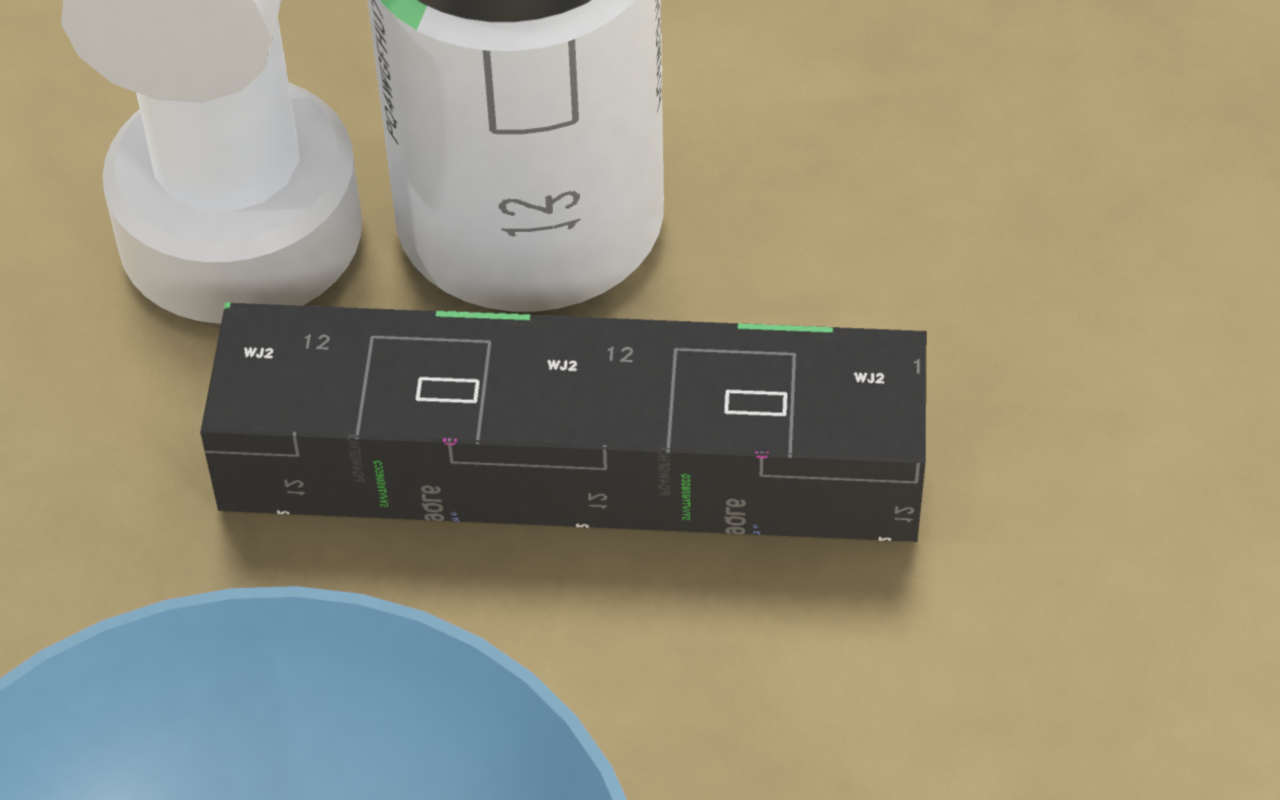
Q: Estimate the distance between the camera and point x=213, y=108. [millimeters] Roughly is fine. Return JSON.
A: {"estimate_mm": 785}
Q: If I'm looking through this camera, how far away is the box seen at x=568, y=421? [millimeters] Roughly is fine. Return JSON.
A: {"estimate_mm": 769}
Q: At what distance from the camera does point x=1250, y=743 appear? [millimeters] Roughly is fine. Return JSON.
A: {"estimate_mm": 751}
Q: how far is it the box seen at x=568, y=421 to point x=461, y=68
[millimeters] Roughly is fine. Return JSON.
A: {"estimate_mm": 95}
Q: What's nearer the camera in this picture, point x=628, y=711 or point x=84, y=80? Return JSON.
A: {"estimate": "point x=628, y=711"}
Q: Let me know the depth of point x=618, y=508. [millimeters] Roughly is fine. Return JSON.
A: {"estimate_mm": 785}
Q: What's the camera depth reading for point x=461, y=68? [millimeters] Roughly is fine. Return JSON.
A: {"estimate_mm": 756}
